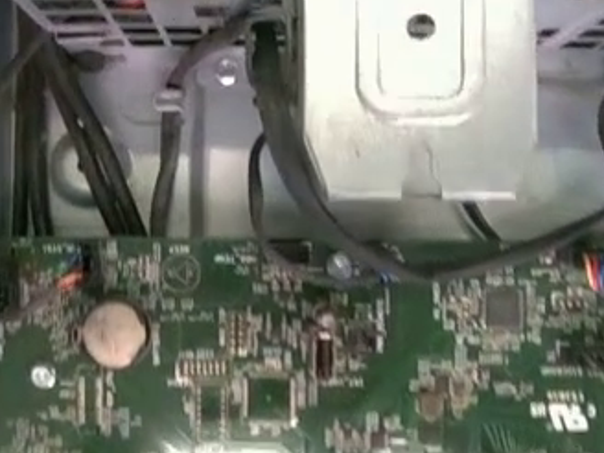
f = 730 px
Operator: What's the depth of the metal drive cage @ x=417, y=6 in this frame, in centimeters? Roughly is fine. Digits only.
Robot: 15
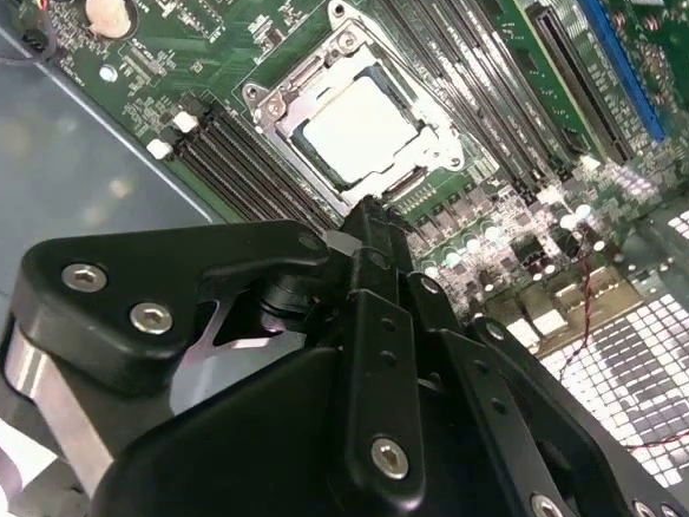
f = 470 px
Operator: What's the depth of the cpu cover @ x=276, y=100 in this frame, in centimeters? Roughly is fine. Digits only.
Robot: 22
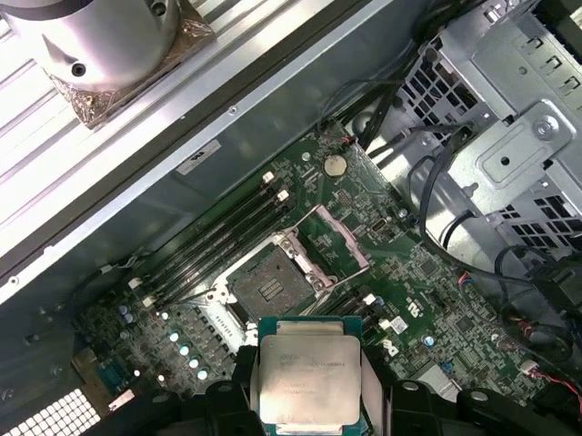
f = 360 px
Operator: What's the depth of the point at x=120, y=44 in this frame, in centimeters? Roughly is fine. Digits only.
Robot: 31
